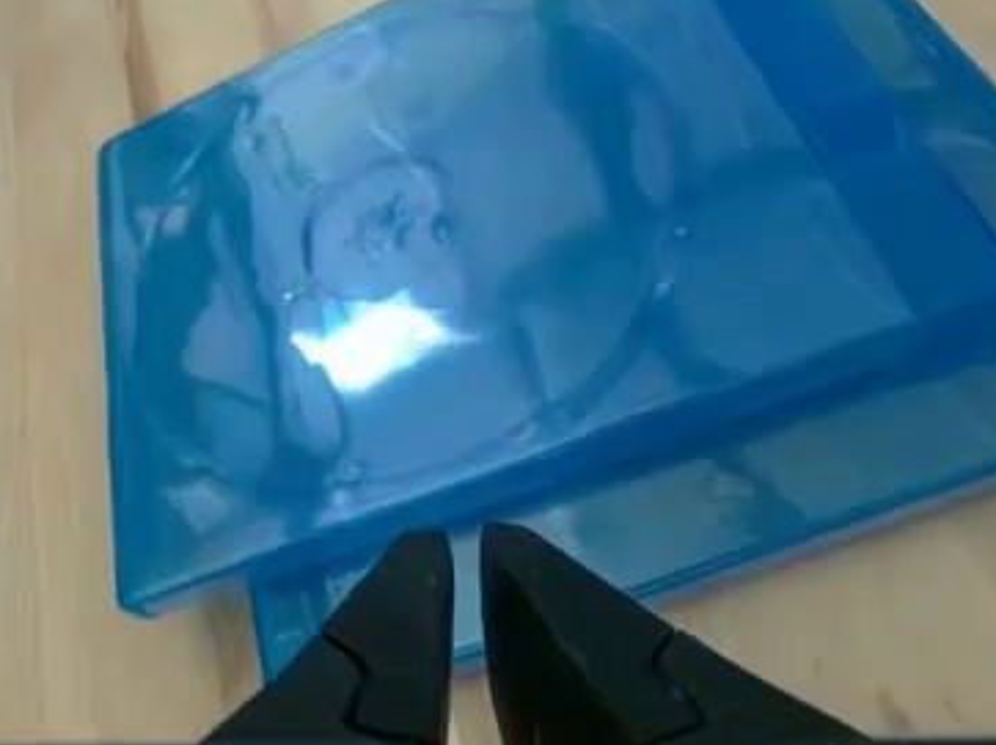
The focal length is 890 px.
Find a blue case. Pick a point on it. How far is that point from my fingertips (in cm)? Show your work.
Where the fingertips would meet: pixel (456, 547), depth ≈ 11.0 cm
Blue case: pixel (551, 226), depth ≈ 17.4 cm
Ahead = object depth - fingertip depth = 17.4 - 11.0 = 6.4 cm
Right of the fingertips ≈ 2.4 cm
Down from the fingertips ≈ -5.1 cm
Total distance = sqrt(ahead^2 + right^2 + down^2) = sqrt(6.4^2 + 2.4^2 + (-5.1)^2) = 8.5 cm
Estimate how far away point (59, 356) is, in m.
0.248
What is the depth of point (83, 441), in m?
0.230
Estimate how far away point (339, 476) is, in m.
0.167
